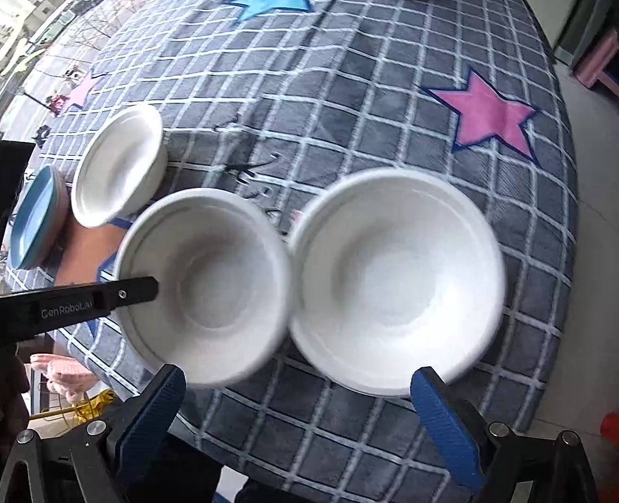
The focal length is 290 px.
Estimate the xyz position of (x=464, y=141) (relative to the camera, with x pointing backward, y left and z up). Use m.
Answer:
(-0.184, -0.116, 0.086)

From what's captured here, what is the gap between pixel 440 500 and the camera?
0.433 feet

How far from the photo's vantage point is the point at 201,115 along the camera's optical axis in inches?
9.23

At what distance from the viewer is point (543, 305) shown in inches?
5.74

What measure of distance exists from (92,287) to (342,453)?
0.183 m

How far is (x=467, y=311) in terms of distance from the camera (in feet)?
0.489

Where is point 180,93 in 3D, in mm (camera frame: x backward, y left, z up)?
(-251, 132, 173)

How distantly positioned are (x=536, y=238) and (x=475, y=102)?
11.9 cm

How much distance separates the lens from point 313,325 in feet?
0.531

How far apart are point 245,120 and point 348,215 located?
0.413 feet

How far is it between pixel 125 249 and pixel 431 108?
0.243 meters

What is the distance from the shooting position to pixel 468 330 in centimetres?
14.3

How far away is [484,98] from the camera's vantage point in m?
0.187

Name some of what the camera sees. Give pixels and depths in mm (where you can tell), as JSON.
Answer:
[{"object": "table", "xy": [386, 84], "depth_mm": 206}, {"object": "pink stool", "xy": [610, 68]}]

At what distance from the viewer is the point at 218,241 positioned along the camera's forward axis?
0.575 ft

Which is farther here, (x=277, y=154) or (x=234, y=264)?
(x=277, y=154)

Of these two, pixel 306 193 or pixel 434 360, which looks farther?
pixel 306 193
